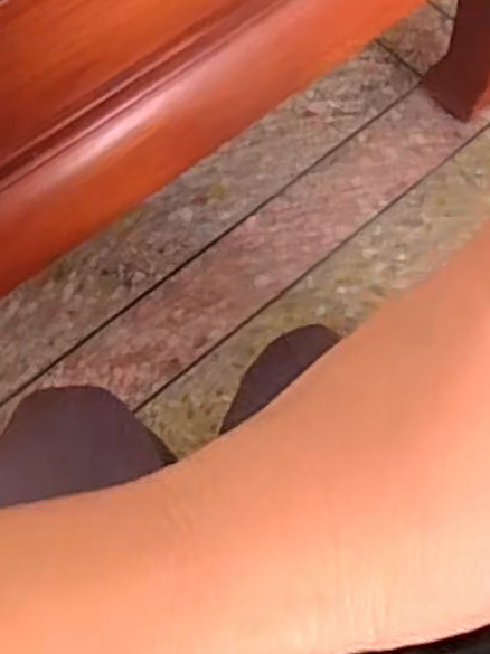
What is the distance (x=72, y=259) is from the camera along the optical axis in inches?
40.76

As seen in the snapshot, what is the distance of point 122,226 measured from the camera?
1.044 metres

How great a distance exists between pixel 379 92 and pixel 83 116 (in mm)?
639

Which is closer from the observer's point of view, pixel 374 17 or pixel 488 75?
pixel 374 17

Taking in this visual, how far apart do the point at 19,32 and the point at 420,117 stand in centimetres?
72.2

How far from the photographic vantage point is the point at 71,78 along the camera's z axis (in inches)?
21.15

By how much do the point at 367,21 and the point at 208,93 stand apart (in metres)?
0.168

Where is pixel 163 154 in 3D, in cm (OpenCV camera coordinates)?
(-6.6, -14.2, 65.1)

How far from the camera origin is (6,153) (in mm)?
562

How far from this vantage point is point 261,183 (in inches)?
41.46

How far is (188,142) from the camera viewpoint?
2.167 feet

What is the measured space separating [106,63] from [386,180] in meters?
0.575

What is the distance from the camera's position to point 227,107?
65.8 cm

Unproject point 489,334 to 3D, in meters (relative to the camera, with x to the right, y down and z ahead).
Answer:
(0.042, 0.001, 0.143)

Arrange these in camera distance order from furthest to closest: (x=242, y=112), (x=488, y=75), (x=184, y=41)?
1. (x=488, y=75)
2. (x=242, y=112)
3. (x=184, y=41)

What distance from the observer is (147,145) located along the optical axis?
0.635 meters

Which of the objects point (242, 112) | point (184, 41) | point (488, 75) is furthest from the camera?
point (488, 75)

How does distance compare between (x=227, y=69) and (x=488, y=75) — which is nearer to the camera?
(x=227, y=69)

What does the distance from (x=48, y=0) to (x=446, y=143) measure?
727mm

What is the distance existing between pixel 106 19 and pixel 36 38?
0.052 metres

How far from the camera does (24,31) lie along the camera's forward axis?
479mm

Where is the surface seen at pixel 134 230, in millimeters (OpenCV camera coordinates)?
(-143, -127, 1044)
